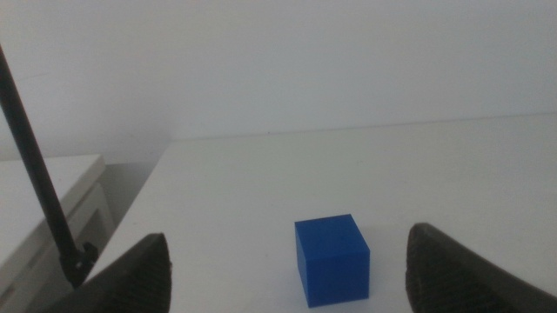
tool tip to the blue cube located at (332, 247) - 18.8 cm
